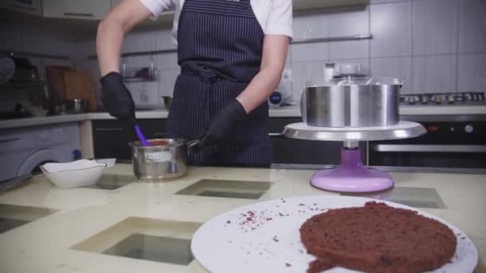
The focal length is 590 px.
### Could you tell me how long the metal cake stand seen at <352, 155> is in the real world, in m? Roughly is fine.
0.29 m

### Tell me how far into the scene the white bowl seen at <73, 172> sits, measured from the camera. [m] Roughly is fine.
1.33 m

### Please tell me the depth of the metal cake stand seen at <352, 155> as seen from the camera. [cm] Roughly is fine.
132 cm

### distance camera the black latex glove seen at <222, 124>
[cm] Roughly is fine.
148 cm

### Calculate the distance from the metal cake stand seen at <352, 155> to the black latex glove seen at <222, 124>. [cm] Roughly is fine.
34 cm

